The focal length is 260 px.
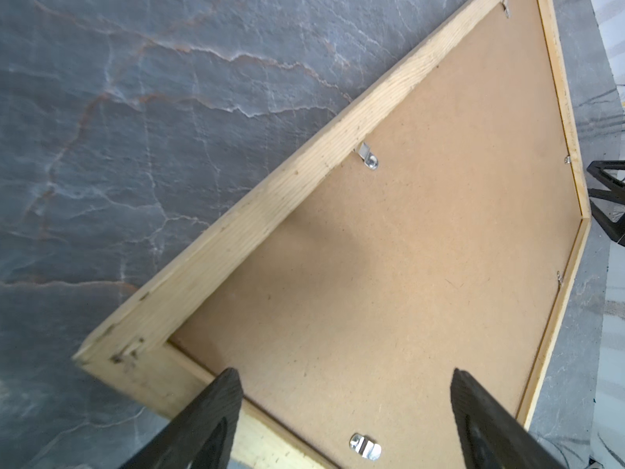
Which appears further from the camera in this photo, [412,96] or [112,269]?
[412,96]

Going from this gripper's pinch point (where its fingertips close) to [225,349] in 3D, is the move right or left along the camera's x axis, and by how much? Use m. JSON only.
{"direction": "left", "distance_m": 0.046}

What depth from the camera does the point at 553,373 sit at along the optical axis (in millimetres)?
329

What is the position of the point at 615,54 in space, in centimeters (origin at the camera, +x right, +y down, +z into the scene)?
(60.2, -33.7, 44.6)

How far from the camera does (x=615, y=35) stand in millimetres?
422

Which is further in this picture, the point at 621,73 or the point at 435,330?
the point at 621,73

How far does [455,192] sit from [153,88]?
185mm

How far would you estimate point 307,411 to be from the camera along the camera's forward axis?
0.13 m

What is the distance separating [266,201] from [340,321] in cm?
7.1

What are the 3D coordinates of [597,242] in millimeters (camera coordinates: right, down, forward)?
(531, 13, 426)

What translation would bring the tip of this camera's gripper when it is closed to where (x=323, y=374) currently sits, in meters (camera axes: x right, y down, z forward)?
(-0.004, 0.018, 0.043)

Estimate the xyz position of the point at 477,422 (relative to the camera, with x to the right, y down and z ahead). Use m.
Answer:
(0.047, 0.050, 0.069)

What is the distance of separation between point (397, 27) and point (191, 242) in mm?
171

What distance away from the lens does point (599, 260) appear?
0.44 m

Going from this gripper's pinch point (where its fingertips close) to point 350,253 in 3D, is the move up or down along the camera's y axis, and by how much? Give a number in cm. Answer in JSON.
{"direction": "up", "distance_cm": 4.0}

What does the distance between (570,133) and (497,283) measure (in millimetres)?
252

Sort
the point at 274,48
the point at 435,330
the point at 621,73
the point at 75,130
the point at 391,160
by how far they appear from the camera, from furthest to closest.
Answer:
the point at 621,73 → the point at 435,330 → the point at 391,160 → the point at 274,48 → the point at 75,130

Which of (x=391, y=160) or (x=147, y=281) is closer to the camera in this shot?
(x=147, y=281)

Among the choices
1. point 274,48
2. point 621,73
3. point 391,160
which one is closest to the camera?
point 274,48

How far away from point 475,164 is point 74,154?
0.23 m

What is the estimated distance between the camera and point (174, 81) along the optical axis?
0.354 ft

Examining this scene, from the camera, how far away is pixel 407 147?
0.16 meters

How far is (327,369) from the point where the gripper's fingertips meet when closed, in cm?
4.7

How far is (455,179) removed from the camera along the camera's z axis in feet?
0.60

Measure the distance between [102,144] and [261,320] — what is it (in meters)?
0.09

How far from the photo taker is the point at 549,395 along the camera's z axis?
324mm

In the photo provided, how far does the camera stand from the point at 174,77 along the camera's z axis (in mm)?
108
